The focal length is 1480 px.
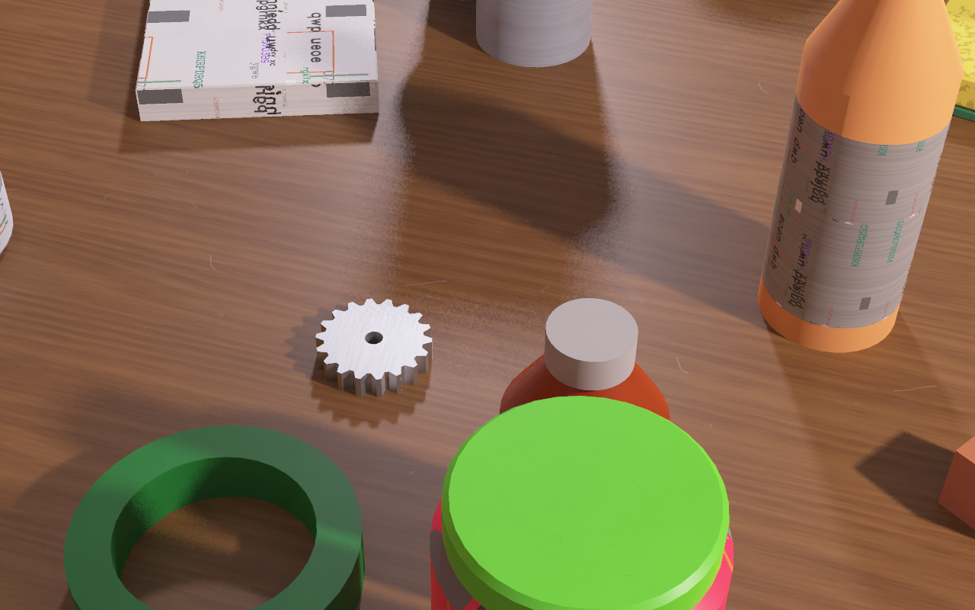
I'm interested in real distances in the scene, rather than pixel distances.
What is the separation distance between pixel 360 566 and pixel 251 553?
1.94 inches

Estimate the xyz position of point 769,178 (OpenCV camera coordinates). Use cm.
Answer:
(14.4, -6.4, 75.3)

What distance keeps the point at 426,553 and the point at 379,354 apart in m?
0.102

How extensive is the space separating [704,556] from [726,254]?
0.330 m

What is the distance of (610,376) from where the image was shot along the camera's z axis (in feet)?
1.557

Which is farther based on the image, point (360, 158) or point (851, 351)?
point (360, 158)

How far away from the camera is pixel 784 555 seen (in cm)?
57.7

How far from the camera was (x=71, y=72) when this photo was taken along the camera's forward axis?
32.05 inches

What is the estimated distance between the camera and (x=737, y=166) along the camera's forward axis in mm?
760

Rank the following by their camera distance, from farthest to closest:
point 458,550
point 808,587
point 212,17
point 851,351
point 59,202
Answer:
point 212,17
point 59,202
point 851,351
point 808,587
point 458,550

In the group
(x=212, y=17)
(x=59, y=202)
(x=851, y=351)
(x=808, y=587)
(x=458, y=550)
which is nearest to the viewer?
(x=458, y=550)

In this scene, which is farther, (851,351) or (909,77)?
(851,351)

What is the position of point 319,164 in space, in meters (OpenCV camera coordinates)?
(-0.086, -0.072, 0.757)

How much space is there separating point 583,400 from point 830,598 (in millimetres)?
180

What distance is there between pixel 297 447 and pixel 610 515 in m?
0.207

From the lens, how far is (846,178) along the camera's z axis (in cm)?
59.7

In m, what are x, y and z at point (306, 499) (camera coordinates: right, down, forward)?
(-0.070, 0.075, 0.569)

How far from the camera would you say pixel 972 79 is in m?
0.777

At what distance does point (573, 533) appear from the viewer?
40.3 cm

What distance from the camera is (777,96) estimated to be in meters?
0.807

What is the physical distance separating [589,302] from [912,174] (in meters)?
0.182

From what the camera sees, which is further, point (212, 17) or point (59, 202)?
point (212, 17)

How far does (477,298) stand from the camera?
684mm
